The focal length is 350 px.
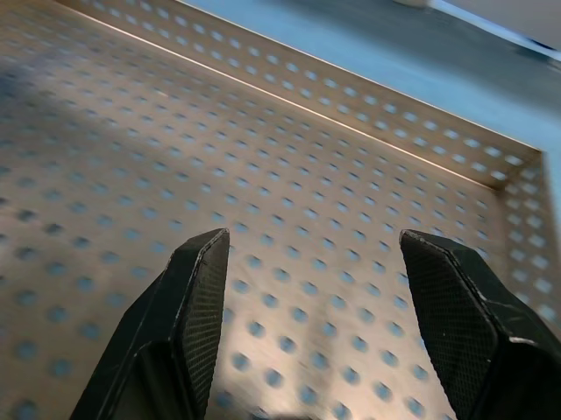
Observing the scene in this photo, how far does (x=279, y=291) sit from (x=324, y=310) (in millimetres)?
23

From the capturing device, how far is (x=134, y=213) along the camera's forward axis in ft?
0.564

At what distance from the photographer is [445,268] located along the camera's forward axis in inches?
2.94

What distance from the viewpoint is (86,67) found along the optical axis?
0.762 feet

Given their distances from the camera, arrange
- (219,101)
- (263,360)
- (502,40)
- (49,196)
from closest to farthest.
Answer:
(263,360)
(49,196)
(219,101)
(502,40)

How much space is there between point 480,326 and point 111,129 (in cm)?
20.7

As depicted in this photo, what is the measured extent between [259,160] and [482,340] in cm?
16.8

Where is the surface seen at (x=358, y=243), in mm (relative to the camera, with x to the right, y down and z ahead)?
(46, 18, 190)

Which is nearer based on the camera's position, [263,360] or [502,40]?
[263,360]

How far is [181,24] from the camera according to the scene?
0.249 meters

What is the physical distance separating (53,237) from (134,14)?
7.56 inches

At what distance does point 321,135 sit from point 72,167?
0.155 metres

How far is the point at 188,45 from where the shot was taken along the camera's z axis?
257 mm

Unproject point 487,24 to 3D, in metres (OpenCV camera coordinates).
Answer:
(0.279, -0.248, 0.448)

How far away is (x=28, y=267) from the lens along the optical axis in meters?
0.145

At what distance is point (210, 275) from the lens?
0.264 ft

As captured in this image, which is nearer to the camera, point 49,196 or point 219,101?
point 49,196

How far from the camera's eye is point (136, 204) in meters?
0.175

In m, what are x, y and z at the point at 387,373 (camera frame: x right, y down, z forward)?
(0.048, 0.070, 0.149)

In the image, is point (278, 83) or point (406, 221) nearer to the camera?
point (406, 221)

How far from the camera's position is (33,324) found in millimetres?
133

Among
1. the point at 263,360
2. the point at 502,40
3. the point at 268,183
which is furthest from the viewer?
the point at 502,40

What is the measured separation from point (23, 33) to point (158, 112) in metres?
0.120
